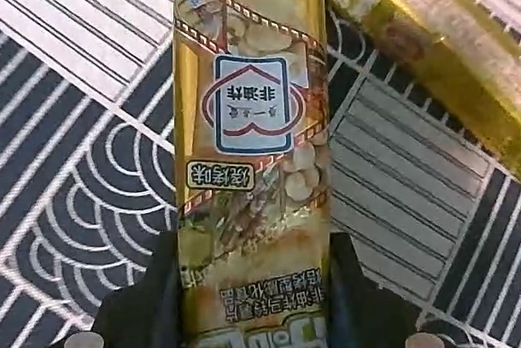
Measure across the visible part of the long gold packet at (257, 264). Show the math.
Actual size ≈ 3.1 cm
Endpoints: (180, 268), (326, 261)
Size in the image = √((326 - 180)² + (268 - 261)²) = 146 px
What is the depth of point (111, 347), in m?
0.08
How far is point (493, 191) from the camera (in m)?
0.22
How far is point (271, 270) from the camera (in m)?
0.11
